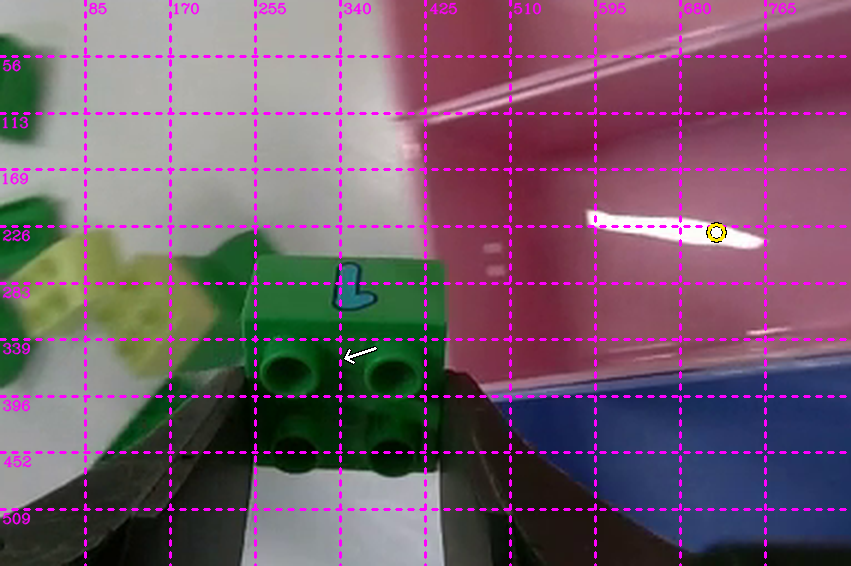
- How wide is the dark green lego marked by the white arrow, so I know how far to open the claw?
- Approximately 3.0 cm
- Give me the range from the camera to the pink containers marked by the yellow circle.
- Approximately 25.8 cm
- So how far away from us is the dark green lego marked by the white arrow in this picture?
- Approximately 13.1 cm
